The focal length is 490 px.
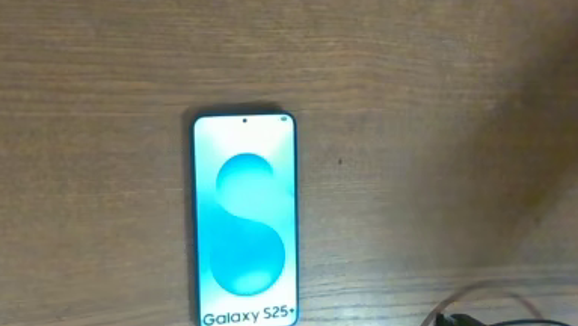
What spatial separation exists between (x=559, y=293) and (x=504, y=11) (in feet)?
0.816

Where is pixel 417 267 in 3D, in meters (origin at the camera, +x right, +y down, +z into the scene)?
(0.100, 0.084, 0.412)

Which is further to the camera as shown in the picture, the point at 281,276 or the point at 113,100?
the point at 281,276

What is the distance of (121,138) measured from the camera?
0.319 meters

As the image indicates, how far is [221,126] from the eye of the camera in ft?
1.097

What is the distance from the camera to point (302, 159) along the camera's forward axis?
36.8 centimetres

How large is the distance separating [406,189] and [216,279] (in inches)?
6.53

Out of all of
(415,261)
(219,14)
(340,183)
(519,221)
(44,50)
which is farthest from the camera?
(519,221)

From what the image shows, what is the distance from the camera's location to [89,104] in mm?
310

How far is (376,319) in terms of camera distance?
1.319 ft

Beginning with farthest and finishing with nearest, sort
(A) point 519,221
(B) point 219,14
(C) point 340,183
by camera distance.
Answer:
(A) point 519,221 → (C) point 340,183 → (B) point 219,14

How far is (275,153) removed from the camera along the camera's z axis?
34.9 centimetres

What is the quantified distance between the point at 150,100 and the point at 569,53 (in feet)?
1.165

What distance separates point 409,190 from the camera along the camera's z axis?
0.404 metres

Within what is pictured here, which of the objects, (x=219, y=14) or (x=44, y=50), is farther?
(x=219, y=14)

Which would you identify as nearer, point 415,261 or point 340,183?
point 340,183

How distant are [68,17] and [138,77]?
0.193ft

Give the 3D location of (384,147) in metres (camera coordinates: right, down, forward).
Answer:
(0.071, -0.012, 0.392)

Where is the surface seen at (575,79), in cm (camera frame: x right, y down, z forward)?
(24.0, -7.1, 45.5)

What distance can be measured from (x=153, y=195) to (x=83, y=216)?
0.160ft

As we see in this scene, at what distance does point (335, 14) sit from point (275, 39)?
0.167 ft

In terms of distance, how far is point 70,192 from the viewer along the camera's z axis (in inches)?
12.17

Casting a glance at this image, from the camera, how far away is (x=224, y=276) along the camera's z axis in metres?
0.343
